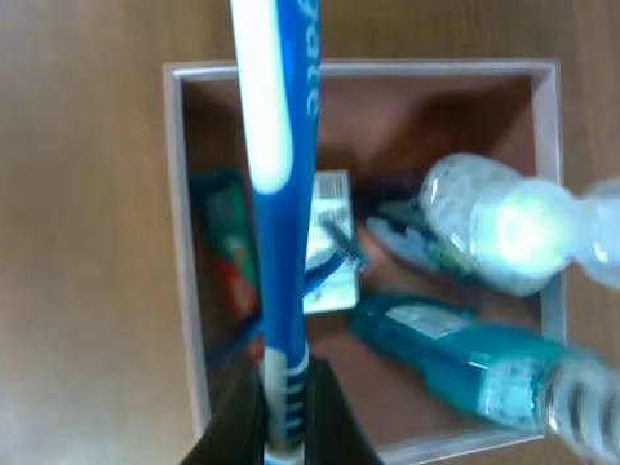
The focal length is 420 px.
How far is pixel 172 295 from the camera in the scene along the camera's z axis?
0.863 feet

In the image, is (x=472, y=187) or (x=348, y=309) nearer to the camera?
(x=472, y=187)

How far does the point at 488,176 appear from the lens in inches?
7.64

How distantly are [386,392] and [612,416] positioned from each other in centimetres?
15.6

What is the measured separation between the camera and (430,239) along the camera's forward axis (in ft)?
0.700

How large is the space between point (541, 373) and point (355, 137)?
182mm

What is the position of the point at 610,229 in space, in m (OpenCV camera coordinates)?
(0.101, -0.001, 0.150)

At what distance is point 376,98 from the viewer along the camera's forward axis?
0.971 ft

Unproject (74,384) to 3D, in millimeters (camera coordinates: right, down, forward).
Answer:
(-147, 95, 248)

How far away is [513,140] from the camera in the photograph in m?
0.250

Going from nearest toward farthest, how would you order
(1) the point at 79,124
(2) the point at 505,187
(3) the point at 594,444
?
(3) the point at 594,444
(2) the point at 505,187
(1) the point at 79,124

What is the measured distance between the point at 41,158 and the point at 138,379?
5.92 inches

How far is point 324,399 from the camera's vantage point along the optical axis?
0.243ft

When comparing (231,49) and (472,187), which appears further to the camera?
(231,49)

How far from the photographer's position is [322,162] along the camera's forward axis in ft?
0.934

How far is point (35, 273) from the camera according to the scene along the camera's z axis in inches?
9.46

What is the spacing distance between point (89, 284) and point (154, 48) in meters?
0.154

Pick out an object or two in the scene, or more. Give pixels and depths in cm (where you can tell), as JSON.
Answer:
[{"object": "blue liquid bottle", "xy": [450, 355], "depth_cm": 18.9}, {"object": "blue-and-white toothbrush", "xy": [274, 181]}, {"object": "clear white-capped bottle", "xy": [508, 226]}, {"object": "white packet", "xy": [330, 246], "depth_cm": 25.9}]
